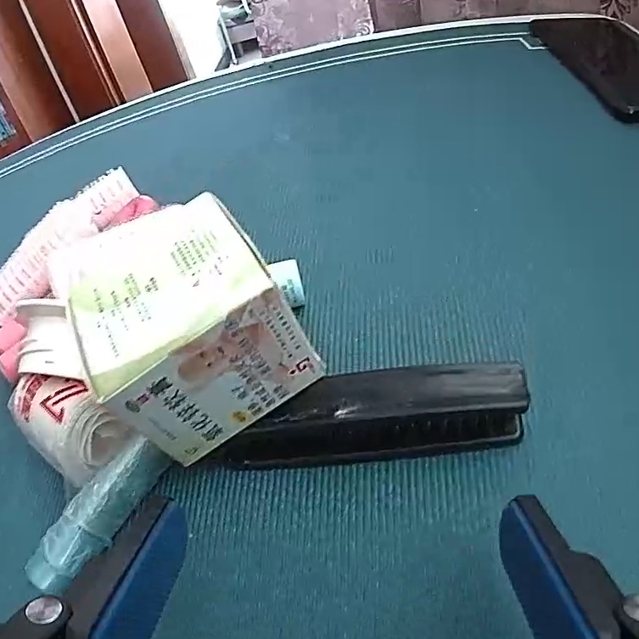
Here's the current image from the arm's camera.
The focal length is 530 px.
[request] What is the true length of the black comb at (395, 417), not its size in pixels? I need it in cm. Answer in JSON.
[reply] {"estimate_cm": 8.1}
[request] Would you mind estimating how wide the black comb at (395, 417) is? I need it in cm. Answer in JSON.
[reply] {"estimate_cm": 2.8}
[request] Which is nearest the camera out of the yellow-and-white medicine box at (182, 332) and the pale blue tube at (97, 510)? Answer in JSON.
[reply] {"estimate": "yellow-and-white medicine box"}
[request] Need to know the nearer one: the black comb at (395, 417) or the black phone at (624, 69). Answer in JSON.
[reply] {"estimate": "black comb"}
